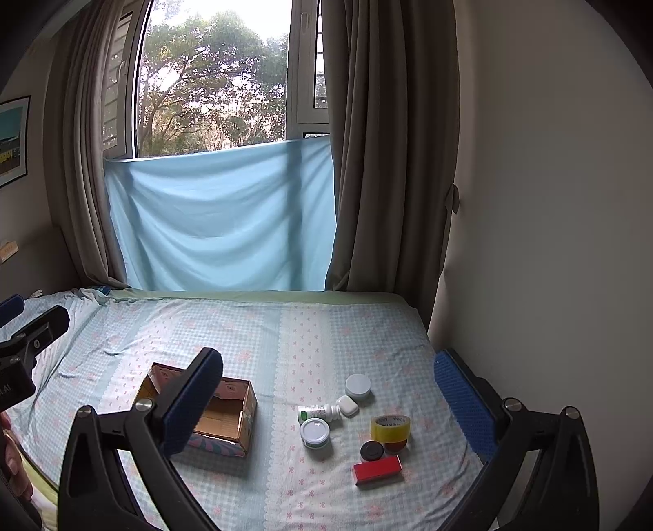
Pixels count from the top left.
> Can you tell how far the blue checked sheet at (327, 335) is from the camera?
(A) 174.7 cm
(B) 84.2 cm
(B) 84.2 cm
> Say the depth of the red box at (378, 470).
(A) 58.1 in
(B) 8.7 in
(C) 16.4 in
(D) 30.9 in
(C) 16.4 in
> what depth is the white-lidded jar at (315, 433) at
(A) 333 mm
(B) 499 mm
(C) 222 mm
(B) 499 mm
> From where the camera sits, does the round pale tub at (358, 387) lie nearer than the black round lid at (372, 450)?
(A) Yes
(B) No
(B) No
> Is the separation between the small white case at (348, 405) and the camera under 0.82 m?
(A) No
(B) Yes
(B) Yes
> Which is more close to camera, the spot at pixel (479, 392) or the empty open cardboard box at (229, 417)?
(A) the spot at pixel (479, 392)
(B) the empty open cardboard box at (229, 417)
(A) the spot at pixel (479, 392)
